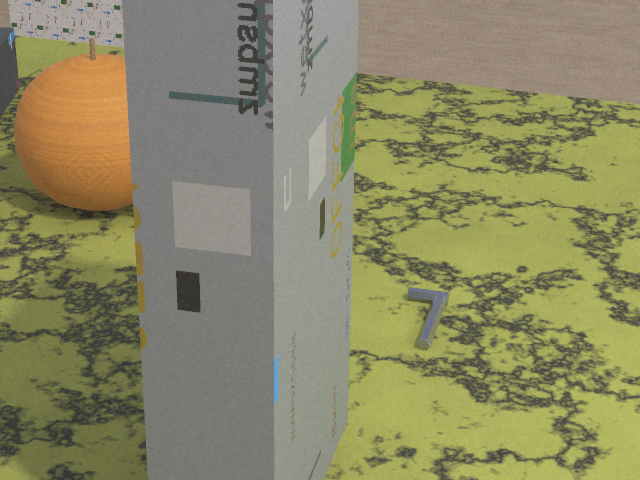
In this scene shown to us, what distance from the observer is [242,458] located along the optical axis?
360 mm

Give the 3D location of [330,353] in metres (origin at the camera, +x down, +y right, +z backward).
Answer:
(0.037, 0.003, -0.420)

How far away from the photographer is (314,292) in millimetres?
385

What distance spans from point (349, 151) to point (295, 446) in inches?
3.76

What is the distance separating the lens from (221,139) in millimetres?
320

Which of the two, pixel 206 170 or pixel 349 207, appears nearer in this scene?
pixel 206 170

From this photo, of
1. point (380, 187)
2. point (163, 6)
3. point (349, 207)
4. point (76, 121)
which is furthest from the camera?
point (380, 187)

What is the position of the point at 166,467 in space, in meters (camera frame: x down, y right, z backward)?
(0.065, -0.044, -0.368)

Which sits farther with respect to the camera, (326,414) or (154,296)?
(326,414)

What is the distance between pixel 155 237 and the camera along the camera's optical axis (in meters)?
0.337

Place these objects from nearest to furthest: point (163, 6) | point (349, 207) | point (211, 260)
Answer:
point (163, 6) < point (211, 260) < point (349, 207)

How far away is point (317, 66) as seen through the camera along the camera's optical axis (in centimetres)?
35.5

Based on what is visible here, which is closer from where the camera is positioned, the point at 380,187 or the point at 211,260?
the point at 211,260

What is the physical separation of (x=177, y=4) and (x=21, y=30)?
8.410ft

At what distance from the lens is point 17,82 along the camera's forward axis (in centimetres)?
78.0

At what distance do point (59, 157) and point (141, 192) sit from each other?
0.269 metres

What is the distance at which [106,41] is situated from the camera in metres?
2.718

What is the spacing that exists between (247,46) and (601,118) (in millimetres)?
483

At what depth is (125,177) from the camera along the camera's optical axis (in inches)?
23.51

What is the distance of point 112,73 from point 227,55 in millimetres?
298

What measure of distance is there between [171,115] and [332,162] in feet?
0.262

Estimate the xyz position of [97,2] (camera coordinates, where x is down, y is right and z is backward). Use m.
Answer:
(-0.492, -0.461, -2.686)

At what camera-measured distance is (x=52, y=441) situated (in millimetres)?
454
